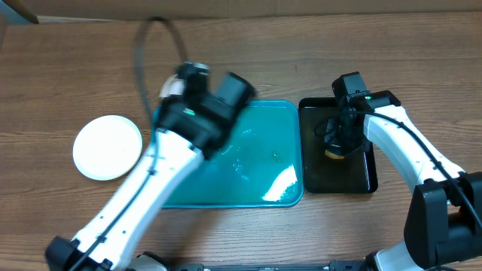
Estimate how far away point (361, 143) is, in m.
0.771
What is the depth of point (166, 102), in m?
0.588
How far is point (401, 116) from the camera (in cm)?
56.0
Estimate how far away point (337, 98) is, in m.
0.716
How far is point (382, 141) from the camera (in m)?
0.563
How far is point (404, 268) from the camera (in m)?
0.573
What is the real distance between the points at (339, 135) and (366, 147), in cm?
6.7
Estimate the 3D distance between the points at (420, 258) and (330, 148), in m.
0.351
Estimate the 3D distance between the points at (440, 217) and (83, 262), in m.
0.460
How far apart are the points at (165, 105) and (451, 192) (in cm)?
45.0
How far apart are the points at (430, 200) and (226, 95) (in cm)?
30.9
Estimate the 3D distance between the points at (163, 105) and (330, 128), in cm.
39.3
